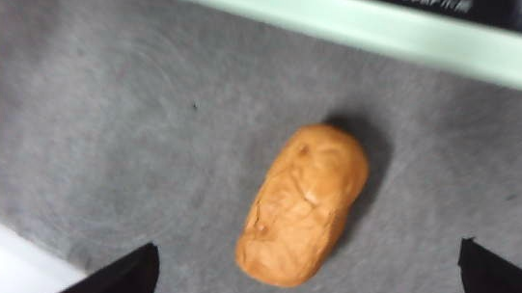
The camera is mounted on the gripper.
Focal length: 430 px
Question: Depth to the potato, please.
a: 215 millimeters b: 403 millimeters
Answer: a: 215 millimeters

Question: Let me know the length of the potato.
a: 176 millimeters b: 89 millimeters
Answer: b: 89 millimeters

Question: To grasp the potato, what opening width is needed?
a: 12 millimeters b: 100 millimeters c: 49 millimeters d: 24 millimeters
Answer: c: 49 millimeters

